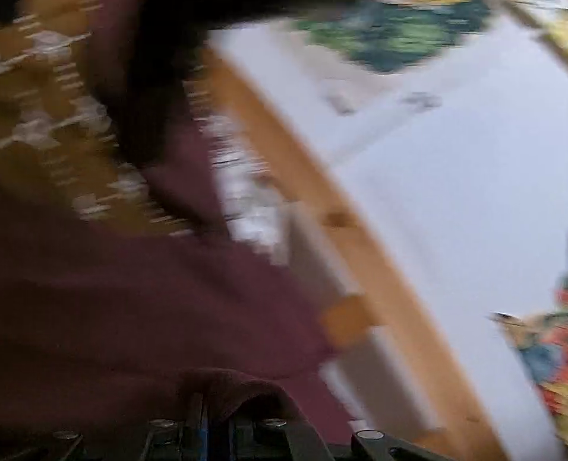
How far away does the point at (469, 452) sit from the point where this was shot, in cm? No need to be exact. Return JSON. Answer: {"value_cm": 41}
How far away does the point at (355, 104) sit from the point where this was shot, in cm? No need to be exact. Return JSON. Answer: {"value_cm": 62}
How far away does the white wall at pixel (451, 155) sit from the point where this was shot, in cm? No need to be exact. Return JSON. Answer: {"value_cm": 58}
